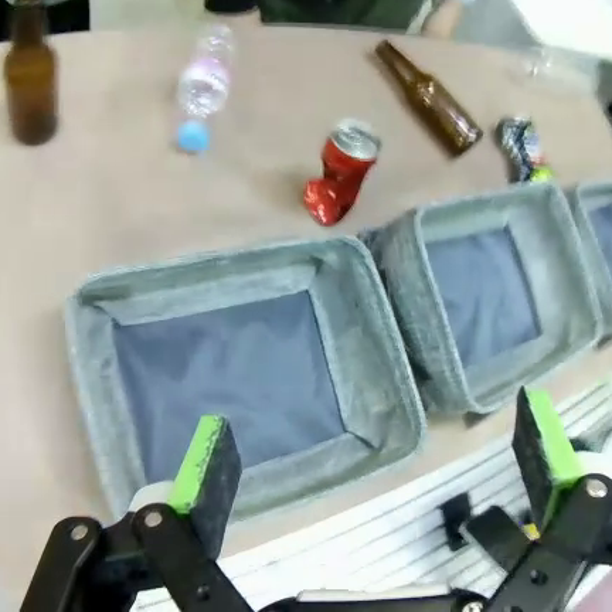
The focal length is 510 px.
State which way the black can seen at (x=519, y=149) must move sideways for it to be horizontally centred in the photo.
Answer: left
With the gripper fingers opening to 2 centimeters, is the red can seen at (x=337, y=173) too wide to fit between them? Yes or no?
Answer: yes
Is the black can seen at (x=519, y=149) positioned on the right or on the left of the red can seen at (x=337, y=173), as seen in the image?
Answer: right
